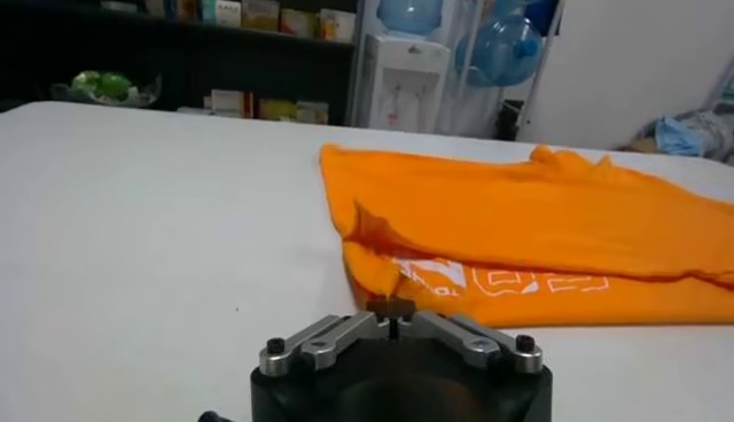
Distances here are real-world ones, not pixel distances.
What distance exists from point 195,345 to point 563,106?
227.7 centimetres

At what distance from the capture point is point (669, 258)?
369 mm

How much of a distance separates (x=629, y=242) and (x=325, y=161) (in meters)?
0.34

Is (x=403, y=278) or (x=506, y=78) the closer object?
(x=403, y=278)

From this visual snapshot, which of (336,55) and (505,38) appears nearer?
(505,38)

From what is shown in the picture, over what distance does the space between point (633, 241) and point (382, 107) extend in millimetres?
1257

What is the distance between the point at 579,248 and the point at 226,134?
17.38 inches

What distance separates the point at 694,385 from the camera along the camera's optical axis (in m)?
0.23

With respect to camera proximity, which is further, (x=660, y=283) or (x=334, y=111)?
(x=334, y=111)

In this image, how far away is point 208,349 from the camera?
0.21 metres

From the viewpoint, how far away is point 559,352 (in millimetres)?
244

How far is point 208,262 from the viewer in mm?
277

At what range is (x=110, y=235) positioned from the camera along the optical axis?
288 millimetres

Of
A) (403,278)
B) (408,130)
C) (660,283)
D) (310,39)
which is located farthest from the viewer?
(408,130)

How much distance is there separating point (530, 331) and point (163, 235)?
0.28 metres

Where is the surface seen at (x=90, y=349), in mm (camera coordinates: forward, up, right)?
(203, -71, -150)

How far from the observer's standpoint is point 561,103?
6.689ft

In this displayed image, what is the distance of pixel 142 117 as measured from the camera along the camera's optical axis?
1.695 ft

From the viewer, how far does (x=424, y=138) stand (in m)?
0.61

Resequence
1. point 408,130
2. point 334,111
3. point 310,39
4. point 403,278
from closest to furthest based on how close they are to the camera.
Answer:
point 403,278
point 310,39
point 408,130
point 334,111

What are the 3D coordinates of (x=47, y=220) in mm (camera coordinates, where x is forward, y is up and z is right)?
(295, -3, -252)

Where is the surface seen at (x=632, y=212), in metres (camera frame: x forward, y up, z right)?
(0.458, 0.005, 0.323)

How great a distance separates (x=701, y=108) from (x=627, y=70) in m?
0.60
